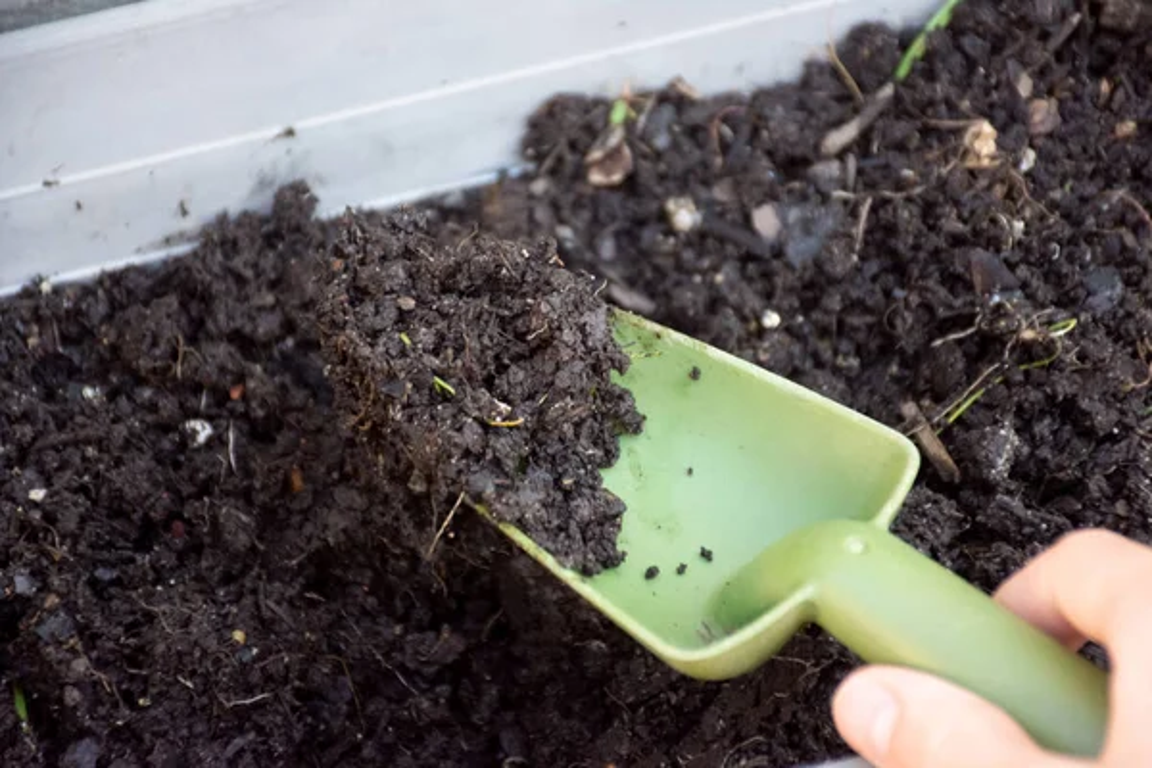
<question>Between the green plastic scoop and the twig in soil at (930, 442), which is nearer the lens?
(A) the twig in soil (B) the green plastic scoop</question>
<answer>(B) the green plastic scoop</answer>
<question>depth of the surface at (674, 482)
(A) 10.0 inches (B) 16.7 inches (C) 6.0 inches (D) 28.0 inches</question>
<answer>(B) 16.7 inches</answer>
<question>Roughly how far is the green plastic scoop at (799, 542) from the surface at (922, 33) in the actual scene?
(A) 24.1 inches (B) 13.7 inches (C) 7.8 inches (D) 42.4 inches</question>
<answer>(C) 7.8 inches</answer>
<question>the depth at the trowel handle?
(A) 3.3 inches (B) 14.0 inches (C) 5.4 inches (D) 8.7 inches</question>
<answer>(B) 14.0 inches</answer>
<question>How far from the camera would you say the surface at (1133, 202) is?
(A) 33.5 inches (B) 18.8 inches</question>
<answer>(B) 18.8 inches</answer>
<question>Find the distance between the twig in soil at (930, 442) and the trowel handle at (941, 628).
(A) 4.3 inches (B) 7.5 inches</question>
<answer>(A) 4.3 inches</answer>
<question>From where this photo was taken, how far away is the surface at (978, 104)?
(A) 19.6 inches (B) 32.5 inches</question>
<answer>(A) 19.6 inches</answer>
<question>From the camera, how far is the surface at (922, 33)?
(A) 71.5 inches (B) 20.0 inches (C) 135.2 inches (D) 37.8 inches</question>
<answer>(B) 20.0 inches</answer>
